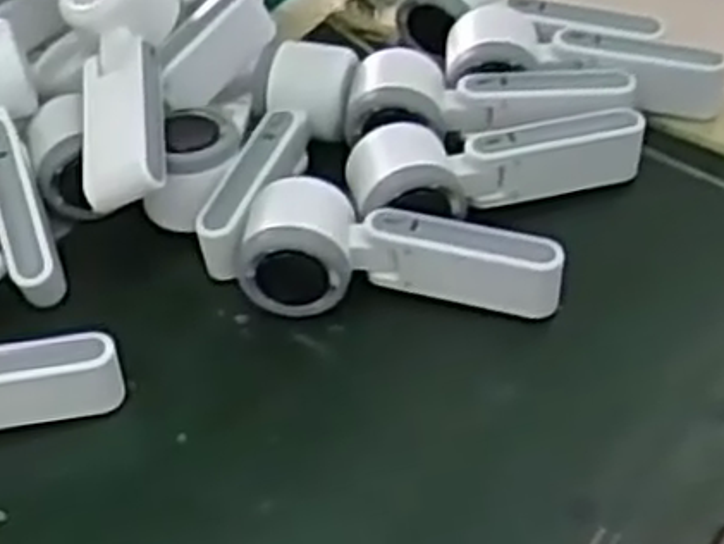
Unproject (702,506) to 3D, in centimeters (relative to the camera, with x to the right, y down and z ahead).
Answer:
(15.4, 10.6, 53.4)

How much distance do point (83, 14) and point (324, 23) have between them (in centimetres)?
19.3

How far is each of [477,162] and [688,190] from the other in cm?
11.8

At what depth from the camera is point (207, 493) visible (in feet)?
1.817

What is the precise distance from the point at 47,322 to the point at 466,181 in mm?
244

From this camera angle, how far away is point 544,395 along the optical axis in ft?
1.906

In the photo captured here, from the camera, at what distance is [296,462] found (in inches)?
22.08

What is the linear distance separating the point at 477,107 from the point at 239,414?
23.2cm

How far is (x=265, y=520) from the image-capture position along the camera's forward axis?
1.774ft

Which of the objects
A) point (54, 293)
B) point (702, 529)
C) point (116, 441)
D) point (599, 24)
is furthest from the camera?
point (599, 24)

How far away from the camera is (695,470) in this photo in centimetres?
54.7

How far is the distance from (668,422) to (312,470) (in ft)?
0.566

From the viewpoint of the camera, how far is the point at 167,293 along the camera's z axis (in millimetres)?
668

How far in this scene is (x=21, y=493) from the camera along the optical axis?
1.861ft

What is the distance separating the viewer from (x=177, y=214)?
2.152 ft

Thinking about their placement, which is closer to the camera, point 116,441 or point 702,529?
point 702,529

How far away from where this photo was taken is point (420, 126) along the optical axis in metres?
0.666

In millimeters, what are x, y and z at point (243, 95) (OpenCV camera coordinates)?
(-70, -105, 702)

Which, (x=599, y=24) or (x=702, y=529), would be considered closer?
(x=702, y=529)

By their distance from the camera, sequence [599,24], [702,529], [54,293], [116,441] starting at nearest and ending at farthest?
[702,529]
[116,441]
[54,293]
[599,24]

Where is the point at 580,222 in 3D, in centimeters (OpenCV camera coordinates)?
(12.3, -2.8, 66.3)

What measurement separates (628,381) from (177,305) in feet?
0.813

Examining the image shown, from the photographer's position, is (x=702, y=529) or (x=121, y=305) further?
(x=121, y=305)
